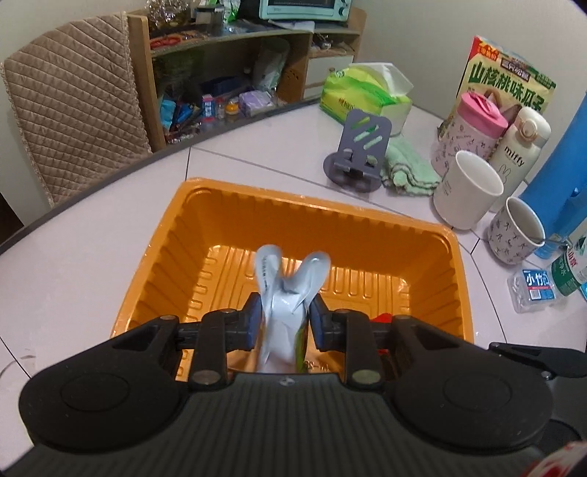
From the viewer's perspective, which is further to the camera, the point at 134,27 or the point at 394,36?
the point at 394,36

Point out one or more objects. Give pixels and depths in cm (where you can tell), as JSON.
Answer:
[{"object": "pink-lidded bottle", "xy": [473, 125], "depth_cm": 32.2}, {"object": "grey phone stand", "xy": [358, 150], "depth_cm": 32.7}, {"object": "orange tray", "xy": [312, 206], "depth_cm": 24.3}, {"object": "white miffy bottle", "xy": [521, 143]}, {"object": "red candy", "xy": [383, 317]}, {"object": "white mug", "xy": [466, 191], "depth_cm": 28.9}]

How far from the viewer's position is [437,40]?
0.74m

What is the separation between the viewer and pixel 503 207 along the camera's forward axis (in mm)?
296

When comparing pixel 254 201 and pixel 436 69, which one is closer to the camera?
pixel 254 201

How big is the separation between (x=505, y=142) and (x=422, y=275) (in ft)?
0.89

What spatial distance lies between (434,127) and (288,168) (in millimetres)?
399

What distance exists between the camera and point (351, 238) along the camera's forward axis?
0.26 meters

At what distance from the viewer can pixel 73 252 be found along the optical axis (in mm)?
255

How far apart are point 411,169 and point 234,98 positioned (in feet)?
2.81

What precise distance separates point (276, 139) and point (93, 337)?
36.8cm

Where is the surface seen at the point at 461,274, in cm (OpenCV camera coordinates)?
(16.2, 3.9, 21.6)

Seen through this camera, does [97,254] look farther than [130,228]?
No

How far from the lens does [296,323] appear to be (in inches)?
5.14

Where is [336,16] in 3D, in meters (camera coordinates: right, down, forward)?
(0.207, -0.917, 0.882)

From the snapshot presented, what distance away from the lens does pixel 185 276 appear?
23.7cm

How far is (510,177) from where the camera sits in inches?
12.46

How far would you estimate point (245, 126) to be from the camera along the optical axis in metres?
0.43
